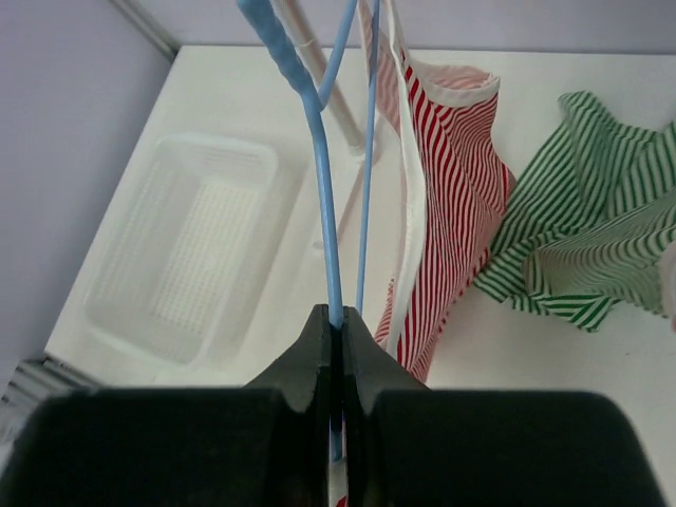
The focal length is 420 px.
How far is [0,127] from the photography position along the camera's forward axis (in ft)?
2.250

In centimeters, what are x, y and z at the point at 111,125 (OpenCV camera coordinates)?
(-48.4, -27.9, 85.8)

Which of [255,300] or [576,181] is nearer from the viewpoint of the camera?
[576,181]

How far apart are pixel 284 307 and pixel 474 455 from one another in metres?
0.623

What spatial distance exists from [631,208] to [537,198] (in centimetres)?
11.3

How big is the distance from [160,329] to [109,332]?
0.081 metres

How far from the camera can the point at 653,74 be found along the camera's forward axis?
0.556 meters

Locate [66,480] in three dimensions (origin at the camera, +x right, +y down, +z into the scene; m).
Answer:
(-0.020, 0.016, 0.029)

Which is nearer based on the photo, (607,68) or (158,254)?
(607,68)

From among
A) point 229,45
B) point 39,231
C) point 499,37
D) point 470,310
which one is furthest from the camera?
point 229,45

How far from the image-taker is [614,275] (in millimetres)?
337

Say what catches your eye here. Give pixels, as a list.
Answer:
- hanger wire (326, 210)

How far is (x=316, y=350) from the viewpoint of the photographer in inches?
3.90

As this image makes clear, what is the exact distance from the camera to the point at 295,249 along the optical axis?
665 mm

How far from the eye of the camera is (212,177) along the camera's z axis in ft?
2.458

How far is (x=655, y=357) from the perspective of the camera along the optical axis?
46.6 centimetres

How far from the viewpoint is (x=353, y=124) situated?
1.939 ft

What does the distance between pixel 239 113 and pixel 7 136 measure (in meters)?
0.391
